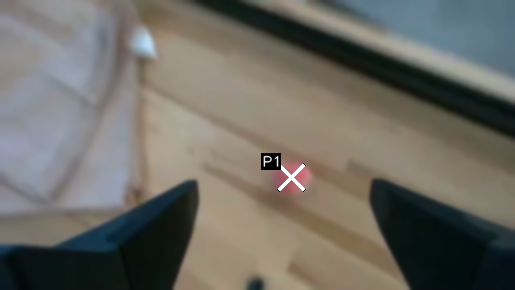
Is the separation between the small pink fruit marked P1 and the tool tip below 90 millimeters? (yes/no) no
